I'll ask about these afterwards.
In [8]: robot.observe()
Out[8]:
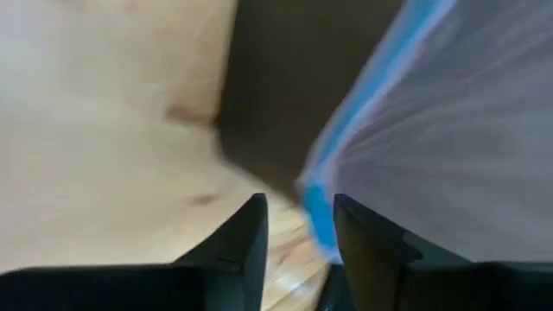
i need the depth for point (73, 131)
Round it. 13 centimeters
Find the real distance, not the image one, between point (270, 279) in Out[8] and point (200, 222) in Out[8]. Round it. 21 centimeters
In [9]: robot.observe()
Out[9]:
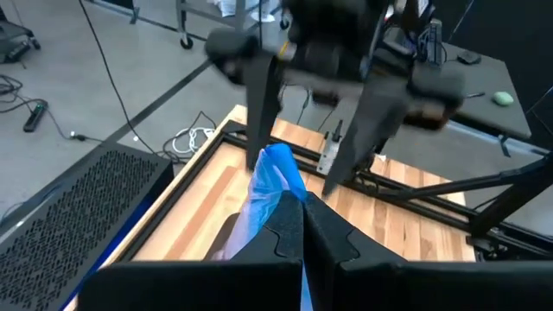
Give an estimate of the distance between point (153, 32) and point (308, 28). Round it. 319 centimeters
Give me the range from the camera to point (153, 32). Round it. 285 centimeters
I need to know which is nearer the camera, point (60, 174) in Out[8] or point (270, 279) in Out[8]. point (60, 174) in Out[8]
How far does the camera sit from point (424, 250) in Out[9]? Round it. 69 centimeters
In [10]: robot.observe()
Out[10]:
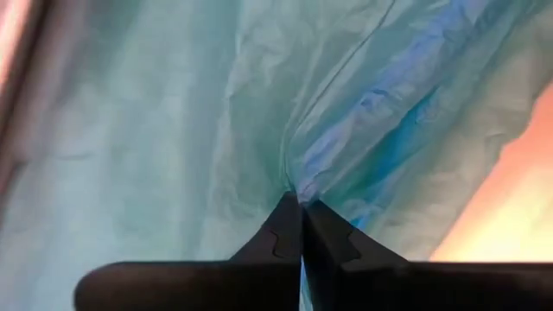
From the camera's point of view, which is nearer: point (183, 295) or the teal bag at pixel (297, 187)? point (183, 295)
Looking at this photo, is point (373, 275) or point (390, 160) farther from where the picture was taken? point (390, 160)
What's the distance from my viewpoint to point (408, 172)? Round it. 12 centimeters
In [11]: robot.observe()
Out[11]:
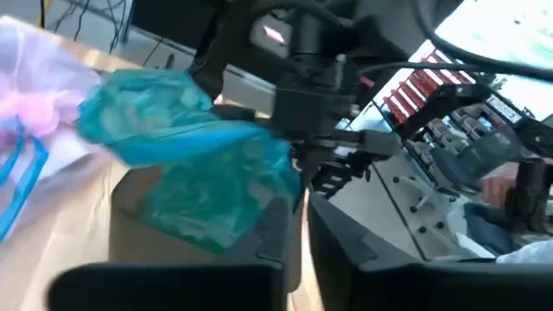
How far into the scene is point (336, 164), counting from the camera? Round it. 96 centimeters
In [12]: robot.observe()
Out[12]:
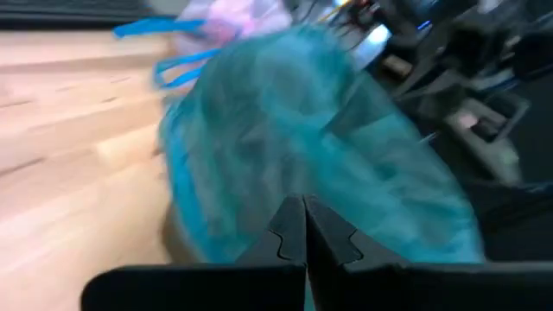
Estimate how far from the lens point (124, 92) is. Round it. 39 centimeters
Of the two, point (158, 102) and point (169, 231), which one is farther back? point (158, 102)
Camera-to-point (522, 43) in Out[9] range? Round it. 193 centimeters
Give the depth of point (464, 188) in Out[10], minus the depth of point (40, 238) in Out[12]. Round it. -12 centimeters
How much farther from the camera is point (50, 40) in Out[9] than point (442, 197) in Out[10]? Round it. 231 centimeters
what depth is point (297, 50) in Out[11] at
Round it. 27 centimeters
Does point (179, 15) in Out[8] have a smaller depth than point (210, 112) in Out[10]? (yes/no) no
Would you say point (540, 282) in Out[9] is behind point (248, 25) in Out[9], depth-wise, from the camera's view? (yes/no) no
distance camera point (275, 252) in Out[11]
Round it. 6 centimeters
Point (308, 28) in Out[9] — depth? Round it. 20 centimeters
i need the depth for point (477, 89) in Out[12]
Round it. 31 centimeters
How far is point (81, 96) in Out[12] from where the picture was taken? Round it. 35 centimeters
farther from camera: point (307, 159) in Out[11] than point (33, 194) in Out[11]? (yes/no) no
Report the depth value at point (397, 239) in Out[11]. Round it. 245 centimeters
